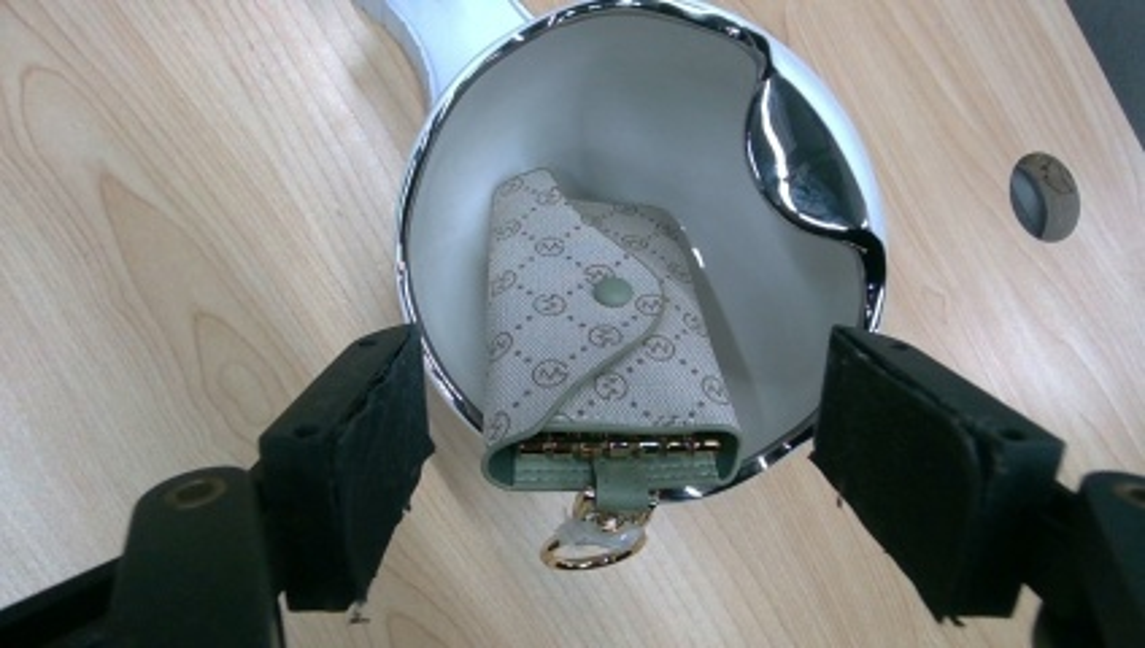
<question>What would the grey patterned key pouch measure tip to tip? Answer in a sentence.</question>
<answer>The longest measurement of the grey patterned key pouch is around 111 millimeters.</answer>
<question>Does the grey patterned key pouch have a width larger than 36 millimeters?</question>
<answer>Yes.</answer>
<question>Tell me the distance from the camera to the grey patterned key pouch. Answer in a sentence.</question>
<answer>Measured from the camera, the grey patterned key pouch is 137 millimeters away.</answer>
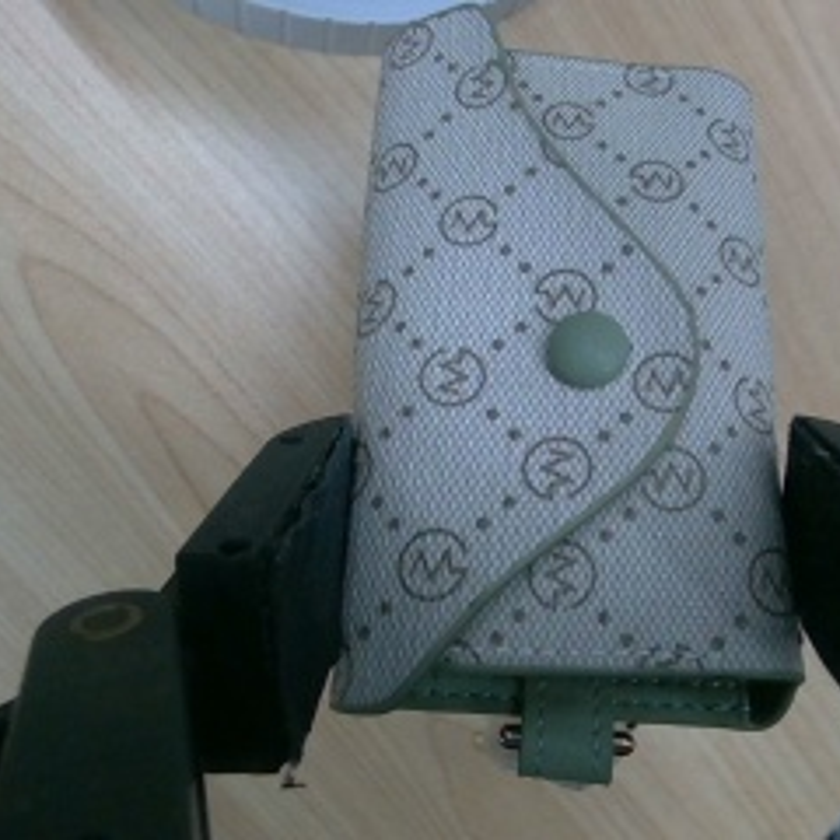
<question>Tell me the distance from the camera to the grey patterned key pouch. Answer in a sentence.</question>
<answer>Measured from the camera, the grey patterned key pouch is 83 millimeters away.</answer>
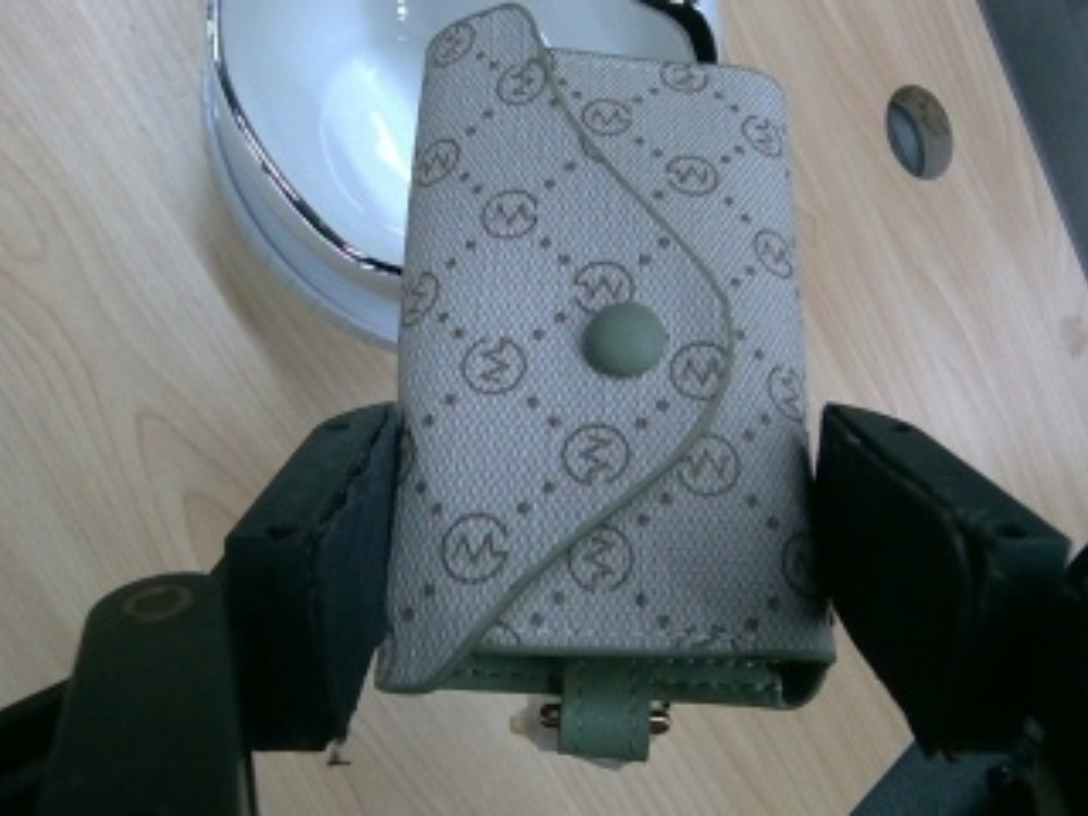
<question>Tell me the distance from the camera to the grey patterned key pouch. Answer in a sentence.</question>
<answer>Measured from the camera, the grey patterned key pouch is 85 millimeters away.</answer>
